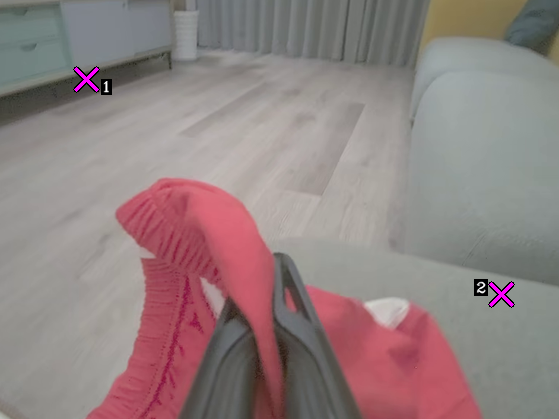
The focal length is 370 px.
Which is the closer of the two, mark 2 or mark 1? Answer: mark 2
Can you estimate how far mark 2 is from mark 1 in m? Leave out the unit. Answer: 2.80
